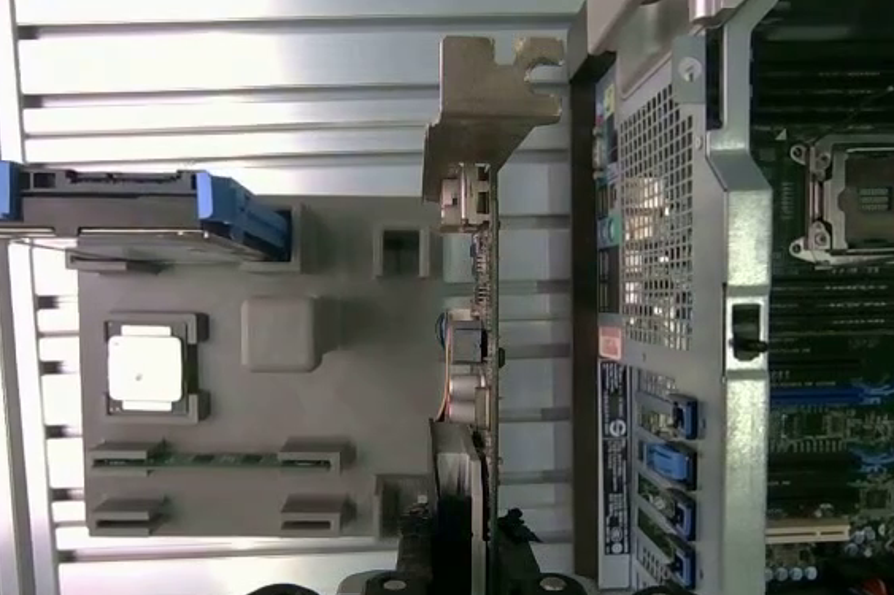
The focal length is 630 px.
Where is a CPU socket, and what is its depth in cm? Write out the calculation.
Position in the image: (870, 183)
Opposite edges: (866, 135), (866, 262)
Span in the image = 262 - 135 = 127 px
Actual span: about 7.4 cm
Distance from the camera = focal length * actual span / span in the image = 630 * 7.4 / 127 = 36.7 cm
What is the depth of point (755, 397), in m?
0.220
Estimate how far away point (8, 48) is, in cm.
36.9
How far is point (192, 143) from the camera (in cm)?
37.5
